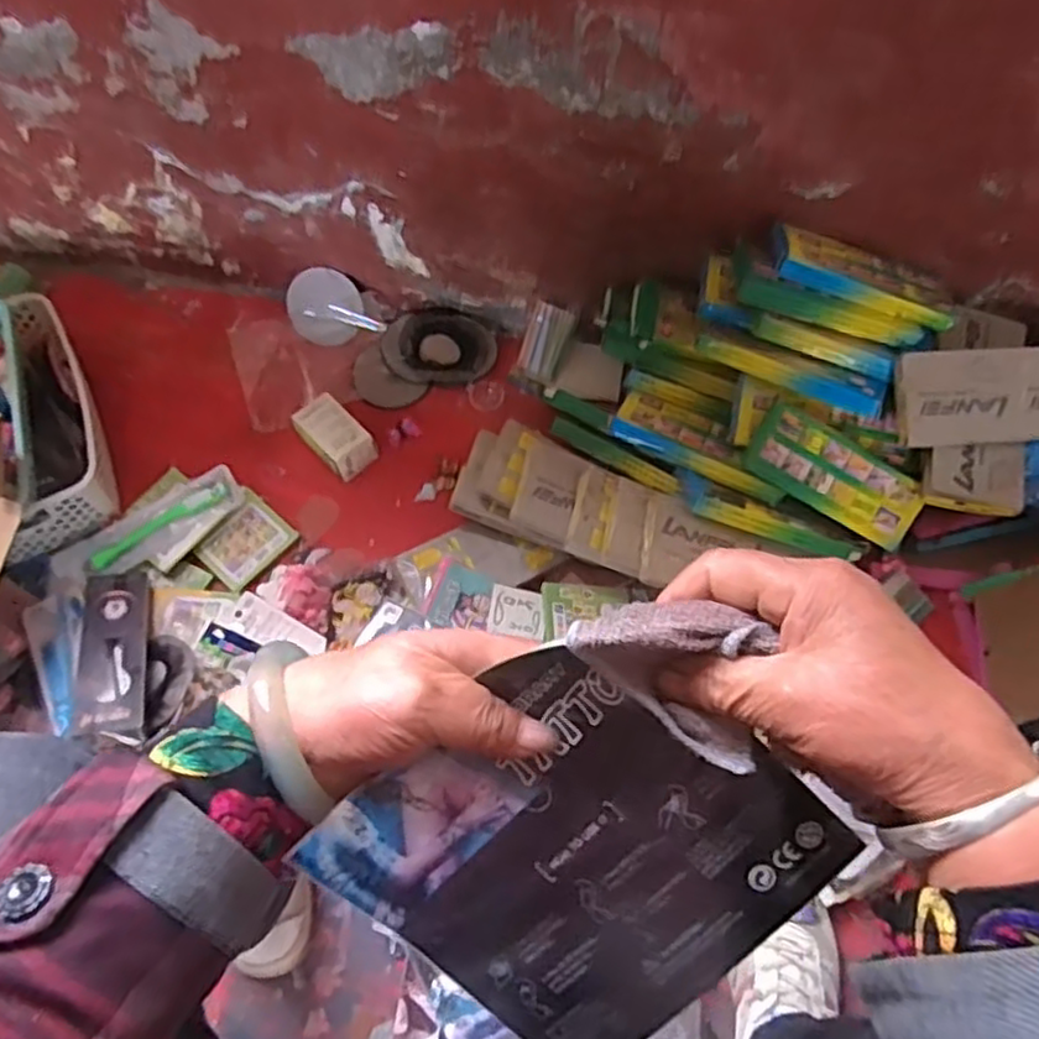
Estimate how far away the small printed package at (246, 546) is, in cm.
87.8
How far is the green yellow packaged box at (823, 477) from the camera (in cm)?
78.2
